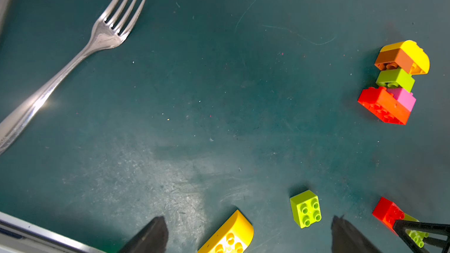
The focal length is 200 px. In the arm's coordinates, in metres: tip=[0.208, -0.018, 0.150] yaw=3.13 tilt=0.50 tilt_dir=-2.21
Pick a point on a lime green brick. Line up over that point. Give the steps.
Lime green brick: pixel (305, 208)
Going straight down, the gripper lands at: (213, 157)
Gap right in the picture: about 0.110 m
Gap up in the picture: about -0.064 m
Picture right, in the arm's axes = (cos(yaw), sin(yaw)) = (cos(3.13), sin(3.13)) = (-1.000, 0.012)
Picture up, in the arm's axes = (-sin(yaw), cos(yaw)) = (-0.012, -1.000)
Move = gap right * picture right + gap up * picture up = 0.110 * (-1.000, 0.012) + (-0.064) * (-0.012, -1.000) = (-0.109, 0.065) m
Target = tip + move = (0.208, -0.018) + (-0.109, 0.065) = (0.099, 0.047) m
Length of the move = sqrt((-0.109)^2 + 0.065^2) = 0.127 m
Lined up to begin with (within 0.02 m)? 0.127 >= 0.02, so no
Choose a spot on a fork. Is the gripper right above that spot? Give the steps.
Fork: pixel (109, 35)
Going straight down, the gripper lands at: (213, 157)
Gap right in the picture: about -0.096 m
Gap up in the picture: about 0.118 m
Picture right, in the arm's axes = (cos(yaw), sin(yaw)) = (cos(3.13), sin(3.13)) = (-1.000, 0.012)
Picture up, in the arm's axes = (-sin(yaw), cos(yaw)) = (-0.012, -1.000)
Move = gap right * picture right + gap up * picture up = -0.096 * (-1.000, 0.012) + 0.118 * (-0.012, -1.000) = (0.095, -0.119) m
Target = tip + move = (0.208, -0.018) + (0.095, -0.119) = (0.303, -0.137) m
Length of the move = sqrt(0.095^2 + (-0.119)^2) = 0.152 m
Lined up (within 0.02 m)? 0.152 >= 0.02, so no
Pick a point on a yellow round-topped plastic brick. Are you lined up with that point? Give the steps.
Yellow round-topped plastic brick: pixel (229, 242)
Going straight down, the gripper lands at: (213, 157)
Gap right in the picture: about 0.014 m
Gap up in the picture: about -0.087 m
Picture right, in the arm's axes = (cos(yaw), sin(yaw)) = (cos(3.13), sin(3.13)) = (-1.000, 0.012)
Picture up, in the arm's axes = (-sin(yaw), cos(yaw)) = (-0.012, -1.000)
Move = gap right * picture right + gap up * picture up = 0.014 * (-1.000, 0.012) + (-0.087) * (-0.012, -1.000) = (-0.013, 0.087) m
Target = tip + move = (0.208, -0.018) + (-0.013, 0.087) = (0.195, 0.069) m
Length of the move = sqrt((-0.013)^2 + 0.087^2) = 0.088 m
Lined up (within 0.02 m)? 0.088 >= 0.02, so no
